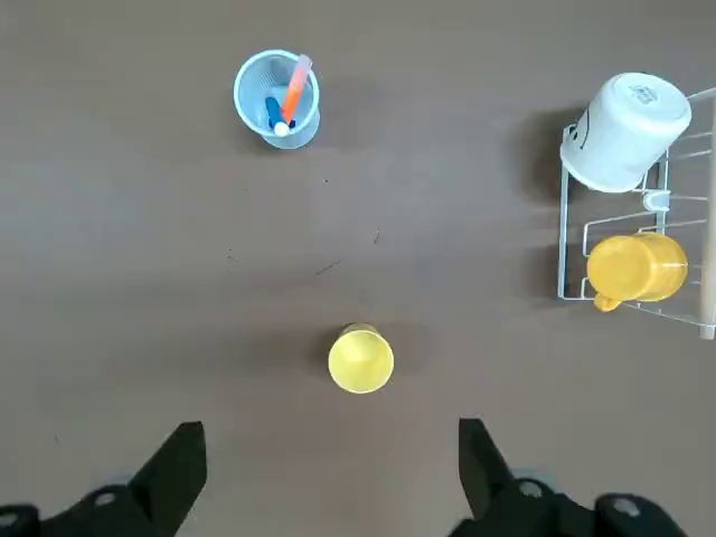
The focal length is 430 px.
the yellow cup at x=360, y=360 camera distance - 53 centimetres
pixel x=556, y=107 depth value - 55 centimetres
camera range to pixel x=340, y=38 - 54 centimetres
